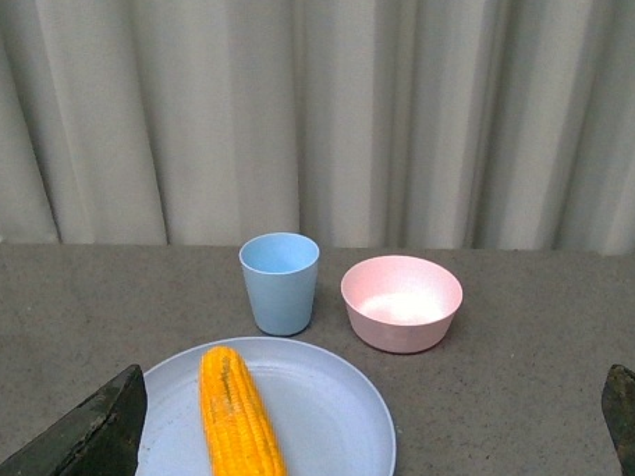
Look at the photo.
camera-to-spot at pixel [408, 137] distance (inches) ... 27.1
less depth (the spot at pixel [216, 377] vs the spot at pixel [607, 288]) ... spot at pixel [216, 377]
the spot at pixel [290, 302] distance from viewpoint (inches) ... 20.8
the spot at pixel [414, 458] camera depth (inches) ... 16.7
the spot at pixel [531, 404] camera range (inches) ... 18.6
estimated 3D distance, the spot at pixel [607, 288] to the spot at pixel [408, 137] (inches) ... 11.5
